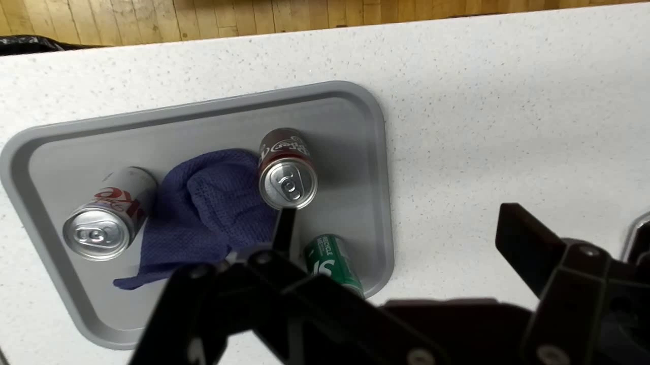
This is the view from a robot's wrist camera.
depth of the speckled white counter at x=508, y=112 46.6 cm
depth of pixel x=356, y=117 43.6 cm
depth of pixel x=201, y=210 38.0 cm
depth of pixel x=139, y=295 48.0 cm
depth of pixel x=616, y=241 57.5 cm
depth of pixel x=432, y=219 50.9 cm
